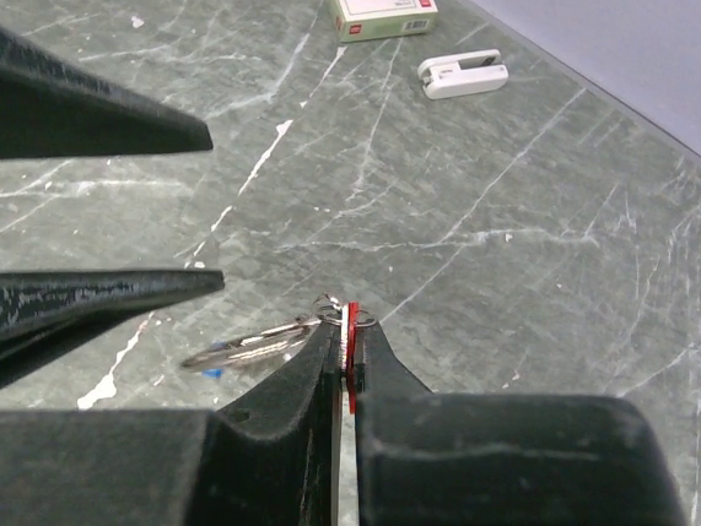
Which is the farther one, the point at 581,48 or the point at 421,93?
the point at 581,48

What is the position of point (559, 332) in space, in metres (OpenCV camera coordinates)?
(0.219, 0.073, 0.495)

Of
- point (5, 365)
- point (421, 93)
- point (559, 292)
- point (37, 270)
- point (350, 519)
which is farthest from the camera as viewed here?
point (421, 93)

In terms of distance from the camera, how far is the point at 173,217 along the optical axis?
44.1cm

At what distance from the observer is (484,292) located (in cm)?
48.8

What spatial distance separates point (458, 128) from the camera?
0.540m

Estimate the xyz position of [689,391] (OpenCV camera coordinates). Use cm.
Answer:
(37.5, 14.3, 51.1)

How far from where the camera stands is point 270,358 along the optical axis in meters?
0.425

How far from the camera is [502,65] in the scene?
0.545 m

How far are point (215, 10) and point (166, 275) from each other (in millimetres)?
474

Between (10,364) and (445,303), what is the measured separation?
1.313ft

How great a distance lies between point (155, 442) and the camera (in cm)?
3.3

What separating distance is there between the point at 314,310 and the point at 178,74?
0.270 metres

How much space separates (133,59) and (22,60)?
41.3cm

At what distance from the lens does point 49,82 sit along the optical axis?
0.119 metres

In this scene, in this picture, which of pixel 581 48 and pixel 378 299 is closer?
pixel 378 299

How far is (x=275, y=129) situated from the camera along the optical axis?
1.602 ft

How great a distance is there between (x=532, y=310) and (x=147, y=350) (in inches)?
14.54

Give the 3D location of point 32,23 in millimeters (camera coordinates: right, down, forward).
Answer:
(-297, -224, 463)

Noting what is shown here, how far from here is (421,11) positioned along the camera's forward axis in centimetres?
52.6

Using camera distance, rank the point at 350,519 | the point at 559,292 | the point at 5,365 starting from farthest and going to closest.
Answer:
the point at 559,292
the point at 5,365
the point at 350,519

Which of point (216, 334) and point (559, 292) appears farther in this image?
point (559, 292)

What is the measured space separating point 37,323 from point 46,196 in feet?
1.236
